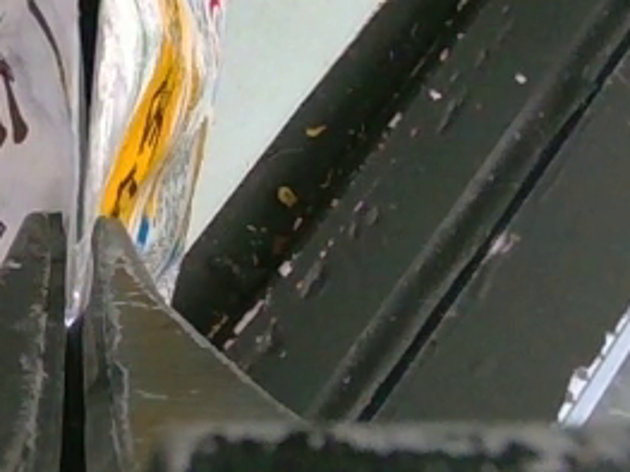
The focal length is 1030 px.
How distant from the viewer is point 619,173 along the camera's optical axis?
0.456 m

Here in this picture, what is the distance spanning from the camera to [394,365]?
0.418 metres

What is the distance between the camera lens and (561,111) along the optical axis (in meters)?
0.452

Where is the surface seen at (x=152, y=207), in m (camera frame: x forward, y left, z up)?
(0.189, 0.030, 0.005)

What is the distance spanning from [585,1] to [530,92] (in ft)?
0.165

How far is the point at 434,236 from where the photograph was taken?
42.9 centimetres

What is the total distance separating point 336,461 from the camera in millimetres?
36

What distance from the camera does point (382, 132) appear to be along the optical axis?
1.409 feet

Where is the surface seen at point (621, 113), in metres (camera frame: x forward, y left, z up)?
(0.459, -0.124, 0.052)

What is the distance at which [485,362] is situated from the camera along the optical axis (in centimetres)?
42.8

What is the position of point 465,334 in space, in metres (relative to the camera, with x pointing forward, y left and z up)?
(0.427, -0.055, -0.036)

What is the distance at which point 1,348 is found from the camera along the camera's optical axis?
90mm

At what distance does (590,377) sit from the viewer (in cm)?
44.2

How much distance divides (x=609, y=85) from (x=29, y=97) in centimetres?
35.3
